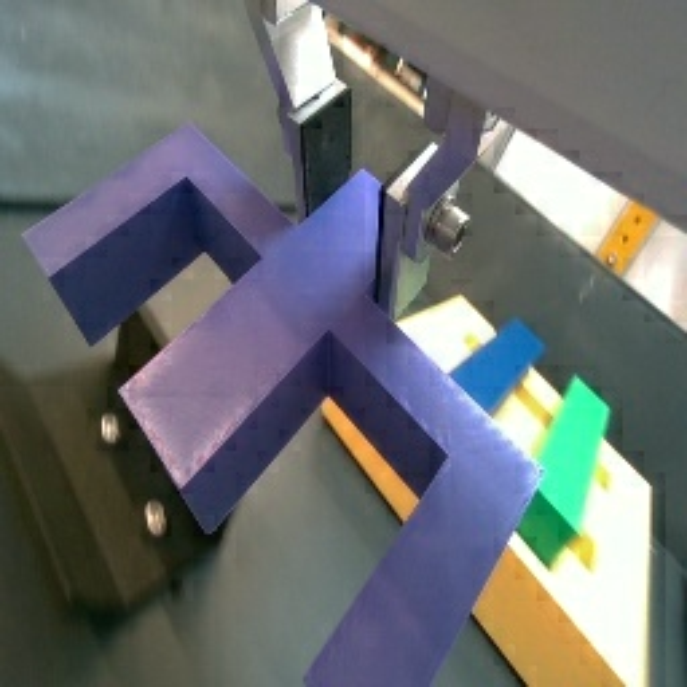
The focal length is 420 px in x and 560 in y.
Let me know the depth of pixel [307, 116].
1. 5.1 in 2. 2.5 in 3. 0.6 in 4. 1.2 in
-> 1.
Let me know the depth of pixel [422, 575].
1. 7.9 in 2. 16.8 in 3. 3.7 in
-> 3.
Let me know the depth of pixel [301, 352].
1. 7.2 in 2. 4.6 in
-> 2.
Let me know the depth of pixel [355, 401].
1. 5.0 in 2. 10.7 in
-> 1.
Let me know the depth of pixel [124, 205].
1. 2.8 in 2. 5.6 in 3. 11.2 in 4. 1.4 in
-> 2.
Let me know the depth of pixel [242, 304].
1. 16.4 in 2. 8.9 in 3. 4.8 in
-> 3.
